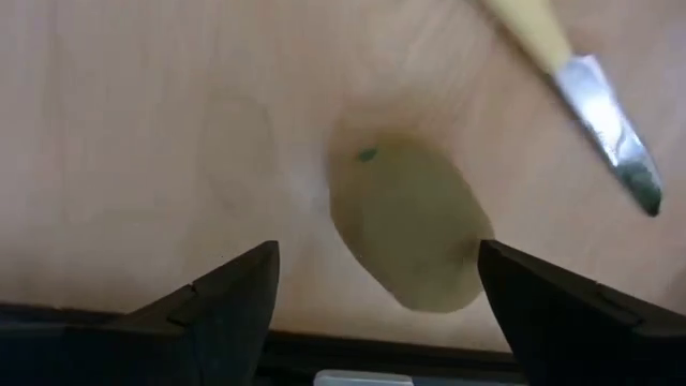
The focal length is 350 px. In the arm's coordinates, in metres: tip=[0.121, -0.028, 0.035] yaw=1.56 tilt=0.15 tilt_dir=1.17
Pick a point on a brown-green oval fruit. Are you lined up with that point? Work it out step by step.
Brown-green oval fruit: at (413, 219)
Spot straight below the gripper: (372, 241)
Error right in the picture ~ 0.012 m
Error up in the picture ~ 0.008 m
Picture right, in the arm's axes = (cos(yaw), sin(yaw)) = (cos(1.56), sin(1.56)) = (0.011, 1.000)
Picture up, in the arm's axes = (-sin(yaw), cos(yaw)) = (-1.000, 0.011)
Move = error right * picture right + error up * picture up = 0.012 * (0.011, 1.000) + 0.008 * (-1.000, 0.011) = (-0.008, 0.012) m
New position = tip + move = (0.121, -0.028) + (-0.008, 0.012) = (0.113, -0.016) m
Distance to move = sqrt((-0.008)**2 + 0.012**2) = 0.014 m
Lined up (within 0.02 m)? 0.014 < 0.02, so yes
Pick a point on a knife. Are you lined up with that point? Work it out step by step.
Knife: at (584, 79)
Spot straight below the gripper: (372, 241)
Error right in the picture ~ 0.089 m
Error up in the picture ~ 0.048 m
Picture right, in the arm's axes = (cos(yaw), sin(yaw)) = (cos(1.56), sin(1.56)) = (0.011, 1.000)
Picture up, in the arm's axes = (-sin(yaw), cos(yaw)) = (-1.000, 0.011)
Move = error right * picture right + error up * picture up = 0.089 * (0.011, 1.000) + 0.048 * (-1.000, 0.011) = (-0.047, 0.090) m
New position = tip + move = (0.121, -0.028) + (-0.047, 0.090) = (0.074, 0.062) m
Distance to move = sqrt((-0.047)**2 + 0.090**2) = 0.102 m
Lined up (within 0.02 m)? 0.102 >= 0.02, so no
